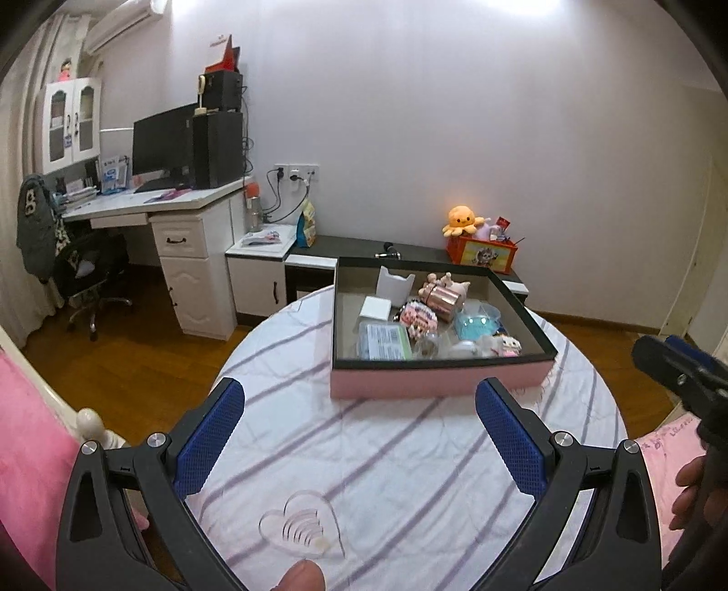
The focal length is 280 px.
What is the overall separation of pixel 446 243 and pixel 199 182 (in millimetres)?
1308

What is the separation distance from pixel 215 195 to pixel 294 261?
46.1 cm

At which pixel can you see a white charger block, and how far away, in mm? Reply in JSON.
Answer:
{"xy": [376, 307], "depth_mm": 391}

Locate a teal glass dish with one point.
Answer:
(476, 322)

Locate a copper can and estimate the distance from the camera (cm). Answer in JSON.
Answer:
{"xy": [442, 298], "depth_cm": 39.9}

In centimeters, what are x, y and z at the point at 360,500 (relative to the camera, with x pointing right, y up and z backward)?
(0.2, -16.9, -19.2)

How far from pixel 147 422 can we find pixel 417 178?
66.97 inches

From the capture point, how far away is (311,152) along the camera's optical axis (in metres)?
1.286

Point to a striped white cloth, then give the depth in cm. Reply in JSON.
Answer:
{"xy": [387, 459], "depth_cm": 22.8}

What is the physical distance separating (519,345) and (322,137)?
132.2 cm

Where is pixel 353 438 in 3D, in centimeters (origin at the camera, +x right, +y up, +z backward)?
(-0.4, -13.4, -24.7)

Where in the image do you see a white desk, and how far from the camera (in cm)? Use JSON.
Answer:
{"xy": [182, 227], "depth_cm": 97.4}

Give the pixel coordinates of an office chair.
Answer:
(91, 277)

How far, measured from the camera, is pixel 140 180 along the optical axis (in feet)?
4.313

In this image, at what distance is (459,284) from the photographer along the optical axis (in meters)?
0.436

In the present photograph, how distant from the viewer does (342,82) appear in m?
1.077

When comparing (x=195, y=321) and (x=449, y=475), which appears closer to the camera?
(x=449, y=475)

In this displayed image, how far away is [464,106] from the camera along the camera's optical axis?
1084 mm

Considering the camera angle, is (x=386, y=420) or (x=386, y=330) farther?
(x=386, y=330)

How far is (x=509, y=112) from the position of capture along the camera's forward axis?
1057mm

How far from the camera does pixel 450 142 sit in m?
1.198

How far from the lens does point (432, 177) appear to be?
1.308 m

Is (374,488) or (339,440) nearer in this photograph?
(374,488)
